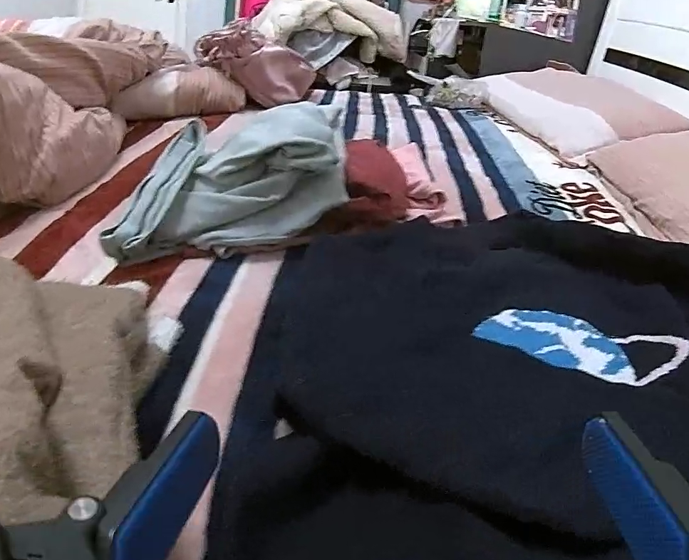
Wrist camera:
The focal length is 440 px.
**Question:** Could you estimate how far pixel <142, 262> is from the camera (metres)? Tell me briefly.
**Answer:** Relative to the camera, pixel <142, 262> sits at a depth of 0.419 meters.

**Question:** Report the depth value at the pink pillow located at <654, 164>. (in metres) Tell me briefly.
**Answer:** In this image, the depth of the pink pillow located at <654, 164> is roughly 0.598 meters.

**Question:** If you measured from the camera, would pixel <216, 76> or pixel <221, 481> be closer? Tell me briefly.
**Answer:** Pixel <216, 76> and pixel <221, 481> differ in depth, and the closer of them is pixel <221, 481>.

**Question:** Locate the striped bedspread and estimate the distance from the camera (metres).
**Answer:** <234, 299>, 0.377 meters

